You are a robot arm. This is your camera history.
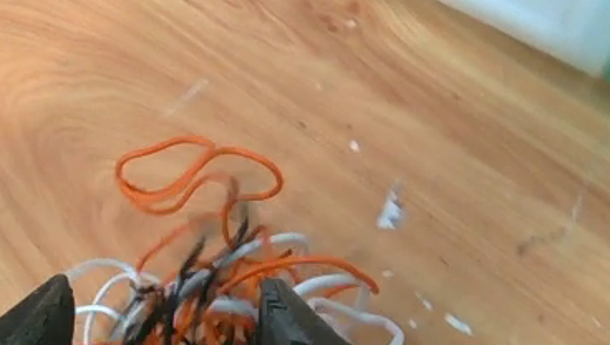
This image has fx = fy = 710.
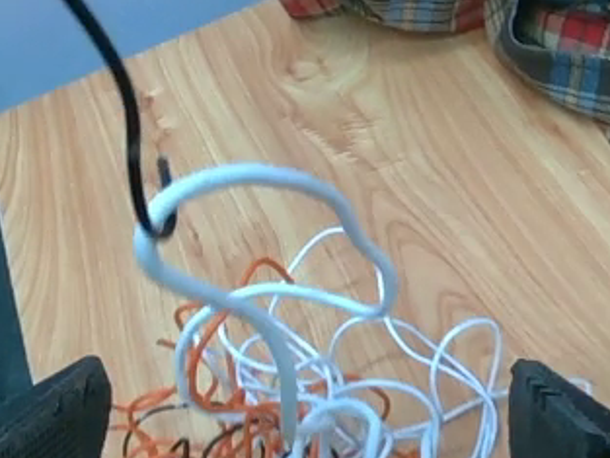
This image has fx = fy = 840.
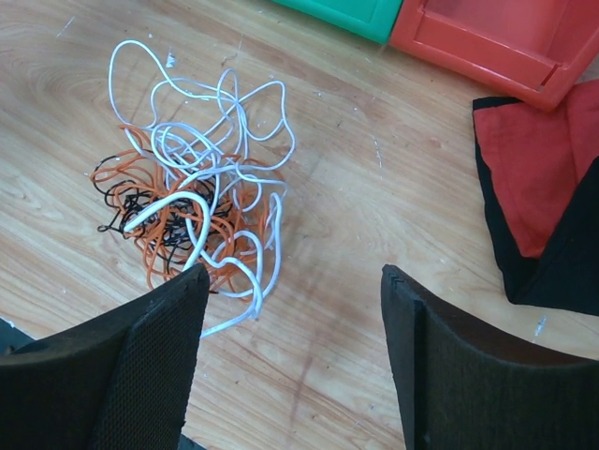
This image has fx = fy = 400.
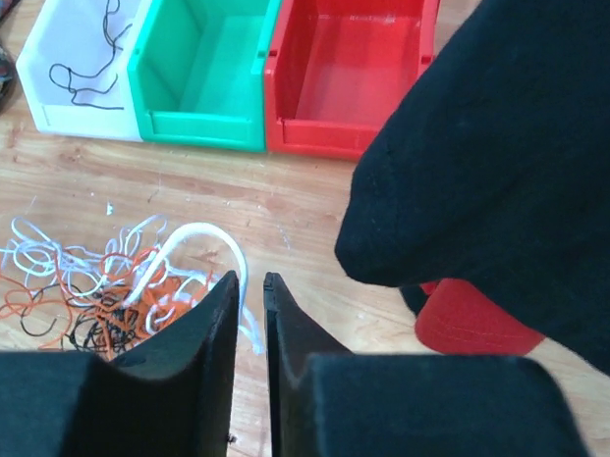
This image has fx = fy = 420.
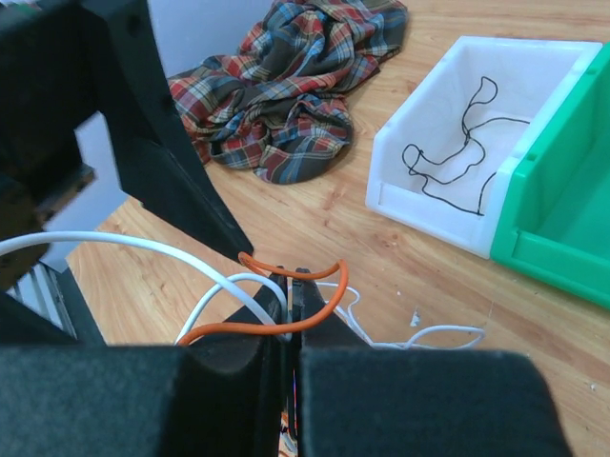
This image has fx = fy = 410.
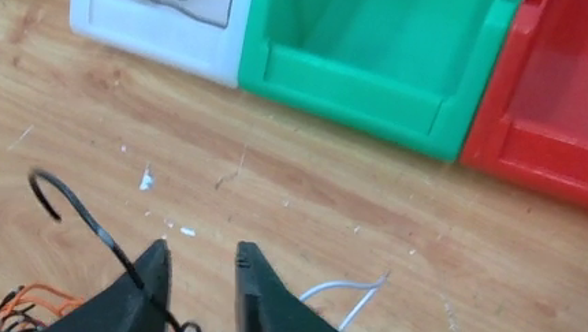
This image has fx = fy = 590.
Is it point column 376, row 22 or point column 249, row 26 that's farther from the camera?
My answer is point column 376, row 22.
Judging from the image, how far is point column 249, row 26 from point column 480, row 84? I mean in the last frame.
I get 117 millimeters.
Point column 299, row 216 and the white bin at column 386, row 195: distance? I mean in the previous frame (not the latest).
About 120 millimeters, straight-line.
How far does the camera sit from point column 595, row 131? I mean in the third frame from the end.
73 millimeters or so.
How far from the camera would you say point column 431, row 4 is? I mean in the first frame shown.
About 274 millimeters.
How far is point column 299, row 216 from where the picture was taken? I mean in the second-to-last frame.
449 millimeters, roughly.
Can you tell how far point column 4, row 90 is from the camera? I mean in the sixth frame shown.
Close to 373 millimeters.
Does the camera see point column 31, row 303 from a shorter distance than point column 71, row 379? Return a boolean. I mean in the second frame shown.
false
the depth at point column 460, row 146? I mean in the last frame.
286 millimeters.
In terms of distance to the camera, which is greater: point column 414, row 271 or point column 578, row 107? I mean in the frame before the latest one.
The more distant is point column 414, row 271.
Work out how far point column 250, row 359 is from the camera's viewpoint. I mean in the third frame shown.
Close to 275 millimeters.
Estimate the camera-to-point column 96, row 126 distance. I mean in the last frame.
Close to 352 millimeters.
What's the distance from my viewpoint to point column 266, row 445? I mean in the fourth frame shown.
I'd estimate 307 millimeters.
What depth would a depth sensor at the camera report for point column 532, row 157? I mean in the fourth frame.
Somewhere near 79 millimeters.
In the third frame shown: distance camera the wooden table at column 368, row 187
288 millimeters from the camera.
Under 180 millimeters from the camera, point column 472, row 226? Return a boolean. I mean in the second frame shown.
false
